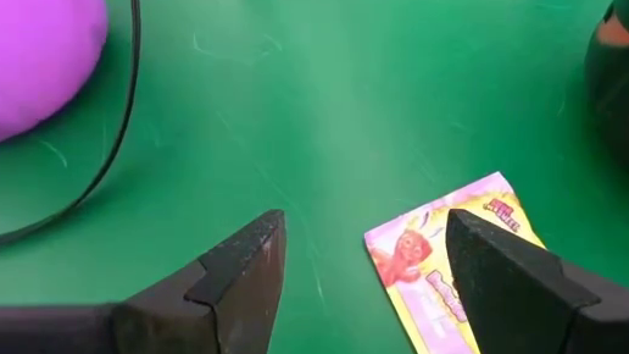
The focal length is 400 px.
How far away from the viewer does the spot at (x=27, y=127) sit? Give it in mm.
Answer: 218 mm
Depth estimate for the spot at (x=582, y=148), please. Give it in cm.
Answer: 21.1 cm
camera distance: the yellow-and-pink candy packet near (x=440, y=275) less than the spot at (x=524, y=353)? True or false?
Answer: false
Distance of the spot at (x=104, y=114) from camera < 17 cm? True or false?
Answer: false
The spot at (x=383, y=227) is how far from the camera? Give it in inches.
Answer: 7.8 in
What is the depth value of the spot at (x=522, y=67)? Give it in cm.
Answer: 23.5 cm
